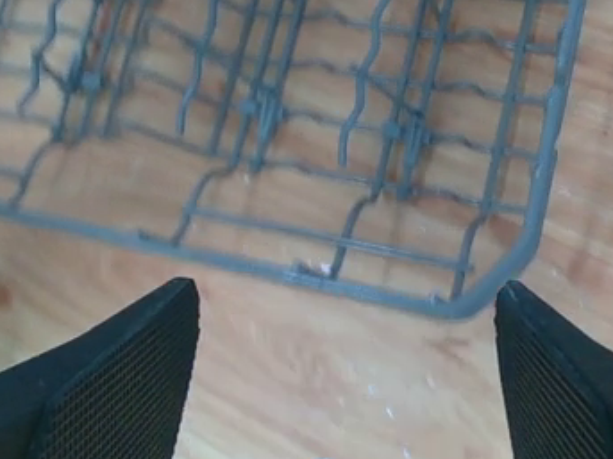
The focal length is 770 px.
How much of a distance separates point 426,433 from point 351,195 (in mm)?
127

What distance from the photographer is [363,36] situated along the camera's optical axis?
425 mm

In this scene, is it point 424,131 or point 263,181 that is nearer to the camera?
point 424,131

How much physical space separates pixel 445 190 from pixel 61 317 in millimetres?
228

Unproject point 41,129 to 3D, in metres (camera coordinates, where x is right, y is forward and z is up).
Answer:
(-0.159, 0.480, 0.061)

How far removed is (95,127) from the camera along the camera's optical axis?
467mm

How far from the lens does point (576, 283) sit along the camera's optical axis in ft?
1.20

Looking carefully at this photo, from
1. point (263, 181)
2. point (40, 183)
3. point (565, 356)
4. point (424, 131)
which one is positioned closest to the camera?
point (565, 356)

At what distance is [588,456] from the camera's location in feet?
0.28

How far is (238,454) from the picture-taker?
1.325 feet

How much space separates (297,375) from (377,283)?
63mm

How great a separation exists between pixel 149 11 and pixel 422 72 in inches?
6.89

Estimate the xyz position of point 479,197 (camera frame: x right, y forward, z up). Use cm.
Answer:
(9.0, 38.9, 1.7)

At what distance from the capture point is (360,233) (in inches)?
15.97

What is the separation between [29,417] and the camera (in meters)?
0.09

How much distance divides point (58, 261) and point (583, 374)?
0.41m

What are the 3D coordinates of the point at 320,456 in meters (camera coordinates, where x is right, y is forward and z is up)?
(0.008, 0.391, -0.113)

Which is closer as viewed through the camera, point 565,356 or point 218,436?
point 565,356

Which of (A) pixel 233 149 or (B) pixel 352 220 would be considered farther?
(A) pixel 233 149

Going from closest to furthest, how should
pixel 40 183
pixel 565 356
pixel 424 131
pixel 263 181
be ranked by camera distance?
pixel 565 356 → pixel 424 131 → pixel 263 181 → pixel 40 183

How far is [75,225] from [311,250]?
5.60 inches

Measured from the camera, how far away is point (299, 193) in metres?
0.42

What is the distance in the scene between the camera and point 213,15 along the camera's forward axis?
451 millimetres
